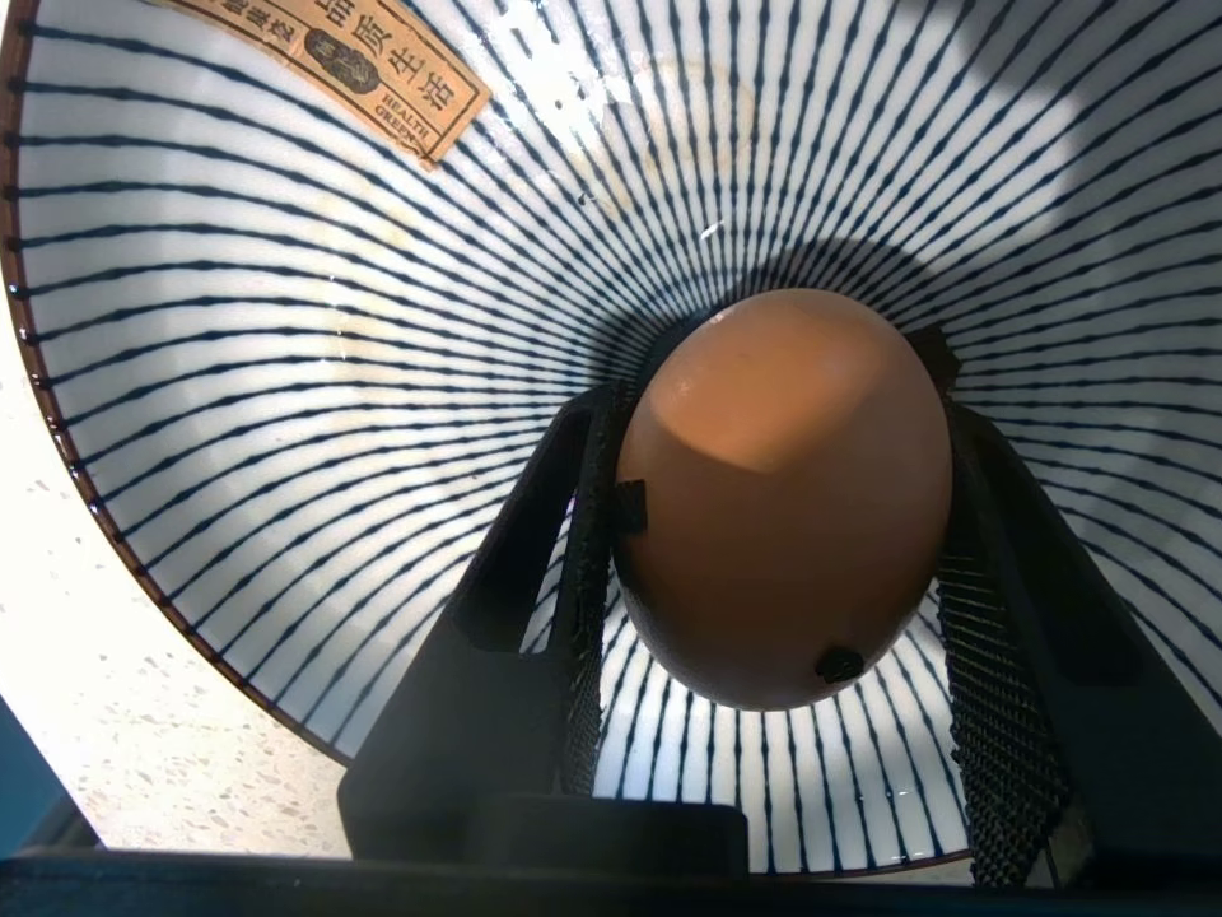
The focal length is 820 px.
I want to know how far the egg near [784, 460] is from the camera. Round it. Roughly 9cm from the viewpoint.
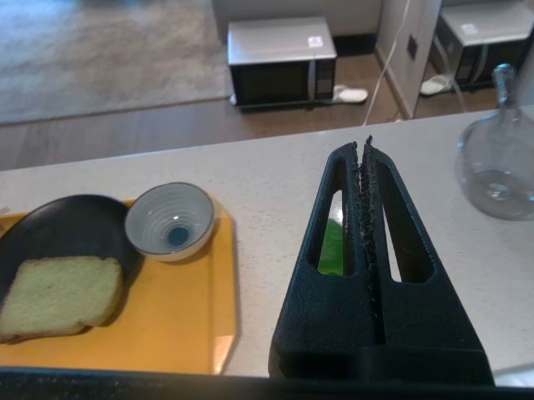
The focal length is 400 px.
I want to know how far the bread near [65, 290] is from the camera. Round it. Roughly 49cm from the viewpoint.
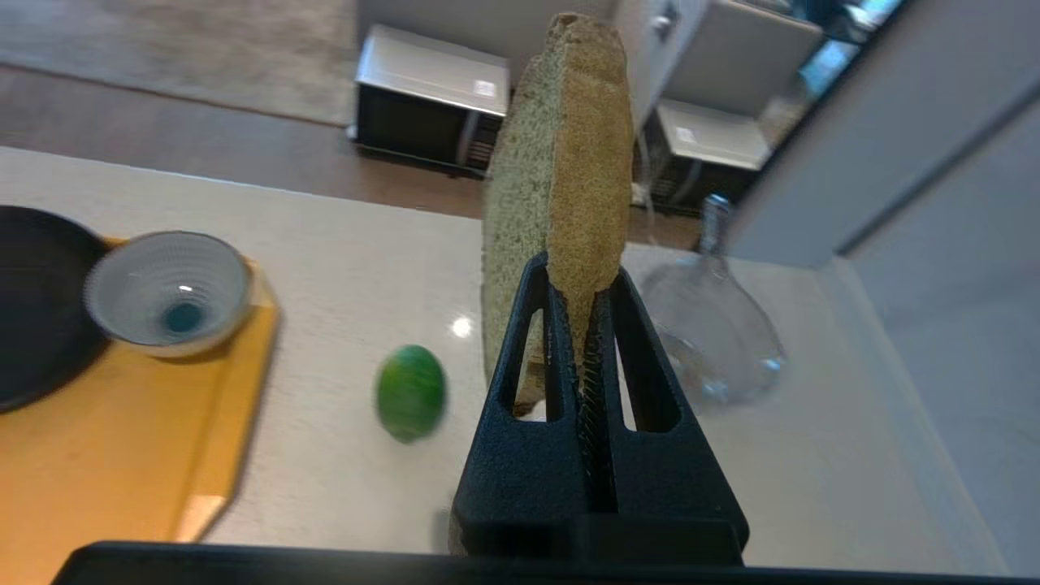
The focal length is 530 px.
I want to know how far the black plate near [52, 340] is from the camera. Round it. Roughly 42cm from the viewpoint.
